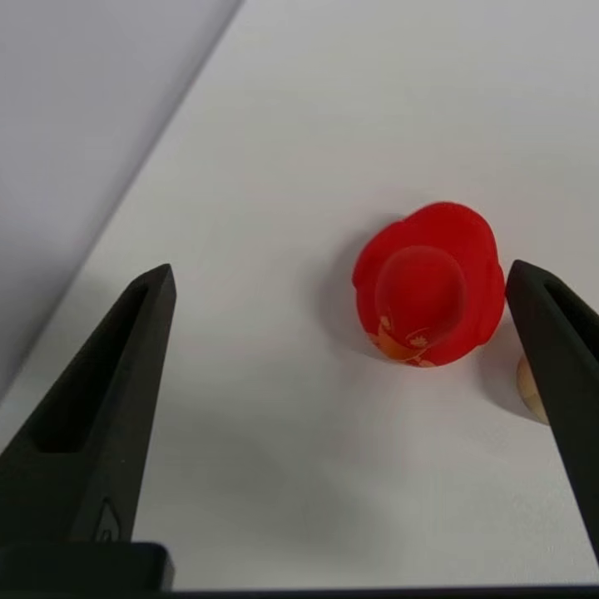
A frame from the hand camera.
what depth is the duck at (428, 284) at
[1] 0.153 m [2] 0.072 m [3] 0.034 m
1
I'm about to grab the duck at (428, 284). How wide is it?
[1] 0.106 m [2] 0.232 m [3] 0.049 m
3
